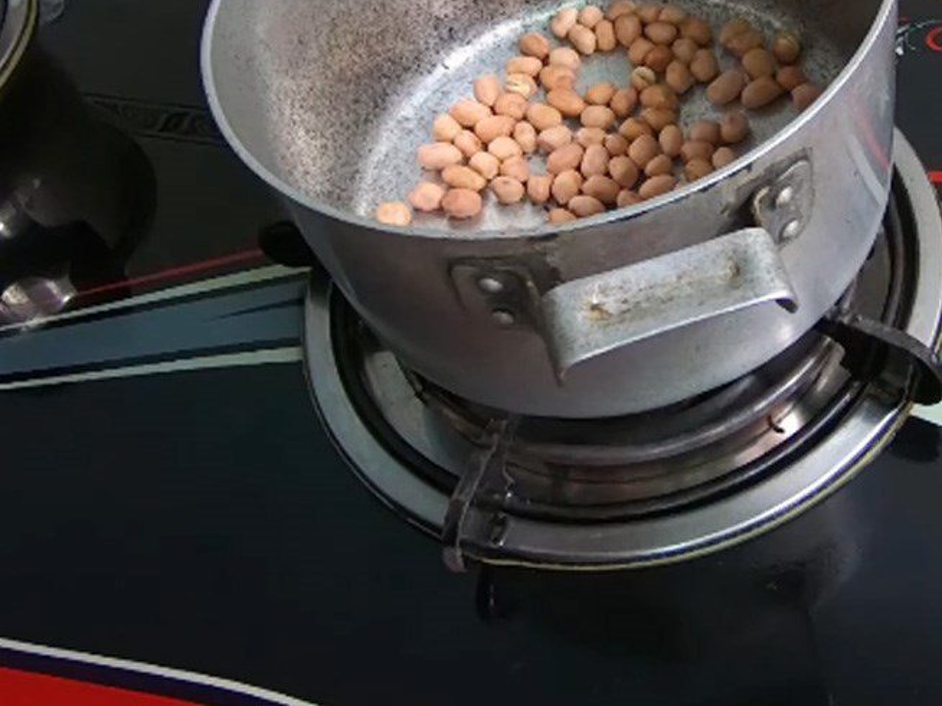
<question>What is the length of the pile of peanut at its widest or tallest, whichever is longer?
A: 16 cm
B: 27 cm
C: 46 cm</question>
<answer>A: 16 cm</answer>
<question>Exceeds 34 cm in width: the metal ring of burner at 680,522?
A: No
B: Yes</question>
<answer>A: No</answer>
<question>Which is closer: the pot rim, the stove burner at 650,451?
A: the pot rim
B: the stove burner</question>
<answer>A: the pot rim</answer>
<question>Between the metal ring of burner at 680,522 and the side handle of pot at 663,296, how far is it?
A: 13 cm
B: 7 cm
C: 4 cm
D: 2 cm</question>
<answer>A: 13 cm</answer>
